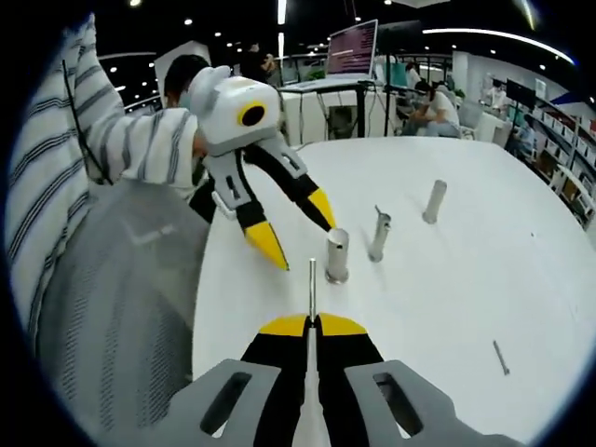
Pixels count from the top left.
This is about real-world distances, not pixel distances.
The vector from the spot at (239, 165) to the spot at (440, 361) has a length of twenty-seven centimetres.
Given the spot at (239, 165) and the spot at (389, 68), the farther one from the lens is the spot at (389, 68).
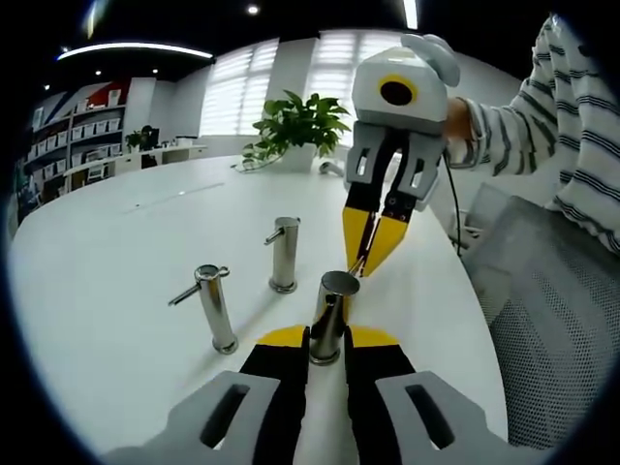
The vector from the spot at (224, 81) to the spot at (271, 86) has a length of one hundred thirty-one centimetres.
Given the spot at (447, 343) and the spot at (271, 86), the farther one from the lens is the spot at (271, 86).
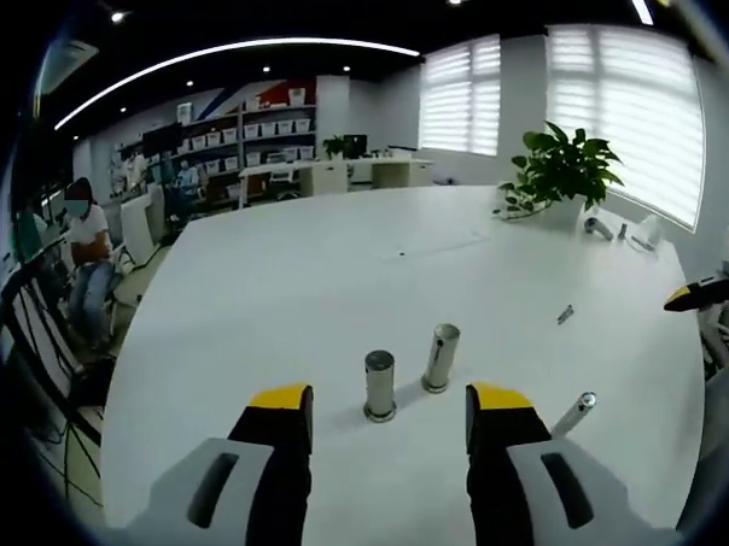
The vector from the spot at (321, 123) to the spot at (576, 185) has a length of four hundred ninety-eight centimetres.
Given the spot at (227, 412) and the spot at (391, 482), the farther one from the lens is the spot at (227, 412).
